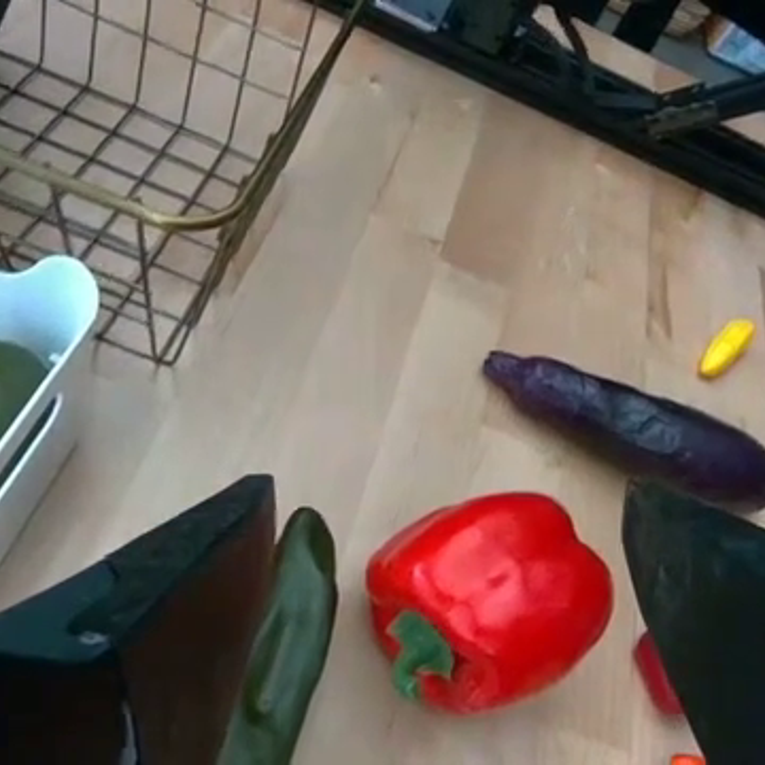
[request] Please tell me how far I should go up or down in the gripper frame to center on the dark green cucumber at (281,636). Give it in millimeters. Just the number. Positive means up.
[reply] -106
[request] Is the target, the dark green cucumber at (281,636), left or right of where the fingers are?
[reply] left
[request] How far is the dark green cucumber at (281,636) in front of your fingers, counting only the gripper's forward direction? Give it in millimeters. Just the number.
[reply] 97
